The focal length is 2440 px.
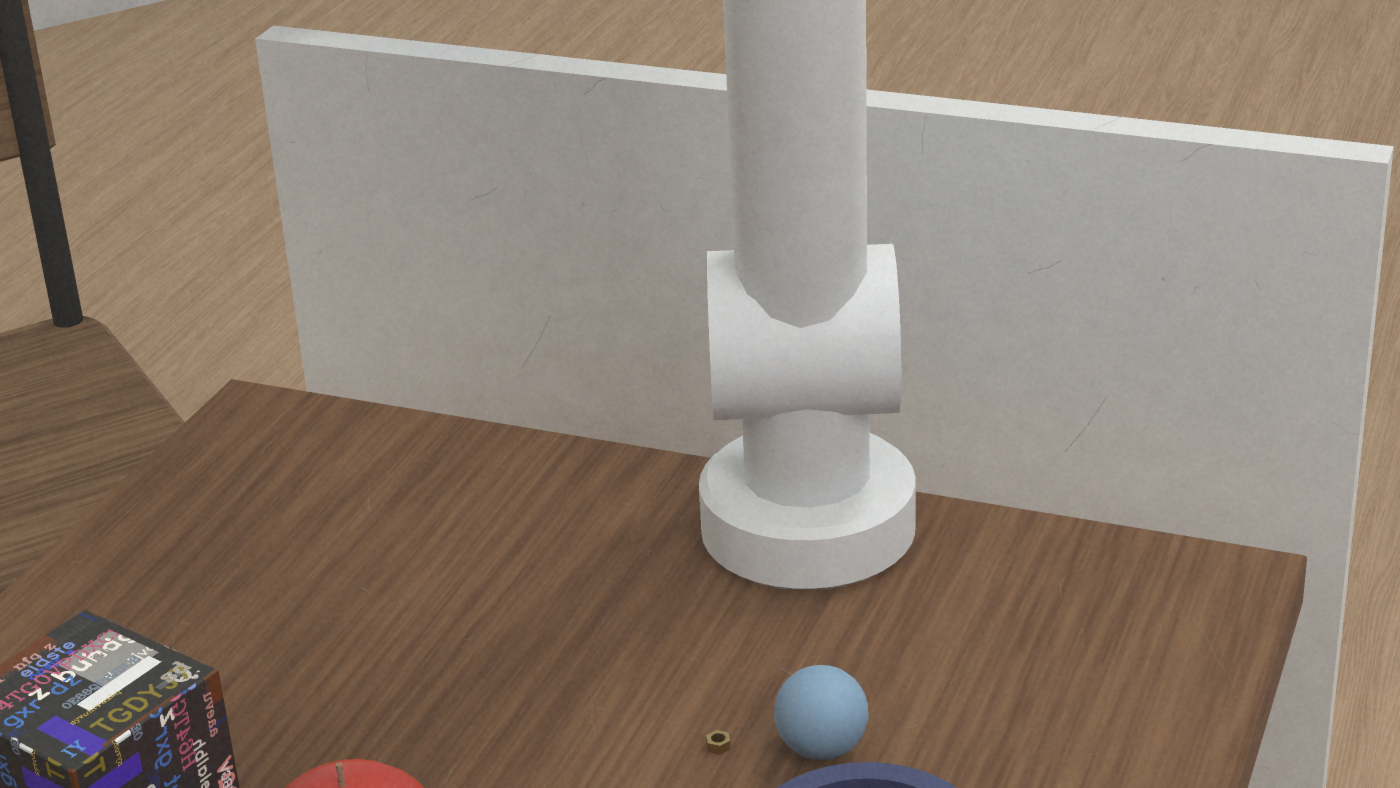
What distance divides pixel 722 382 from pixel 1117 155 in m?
0.24

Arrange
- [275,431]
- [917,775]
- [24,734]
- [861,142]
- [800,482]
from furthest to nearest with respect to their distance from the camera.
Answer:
[275,431]
[800,482]
[861,142]
[917,775]
[24,734]

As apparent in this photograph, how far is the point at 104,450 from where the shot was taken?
211.6 cm

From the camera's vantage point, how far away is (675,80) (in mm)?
1261

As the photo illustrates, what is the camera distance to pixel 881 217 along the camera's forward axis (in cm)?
125.0

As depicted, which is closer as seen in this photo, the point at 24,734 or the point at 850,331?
the point at 24,734

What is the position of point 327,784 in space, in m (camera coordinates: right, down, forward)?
(-0.141, 0.148, 0.927)

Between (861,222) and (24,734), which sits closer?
(24,734)

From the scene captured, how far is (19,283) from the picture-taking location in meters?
3.42

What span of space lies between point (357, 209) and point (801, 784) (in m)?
0.52

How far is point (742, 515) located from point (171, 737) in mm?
324

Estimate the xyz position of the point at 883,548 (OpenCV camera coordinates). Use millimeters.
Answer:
(86, 72, 1142)

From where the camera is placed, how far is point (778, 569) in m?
1.14

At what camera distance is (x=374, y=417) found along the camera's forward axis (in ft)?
4.27

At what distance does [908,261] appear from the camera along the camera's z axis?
4.124 ft

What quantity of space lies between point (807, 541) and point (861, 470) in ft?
0.15

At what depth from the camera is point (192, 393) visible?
10.272 ft
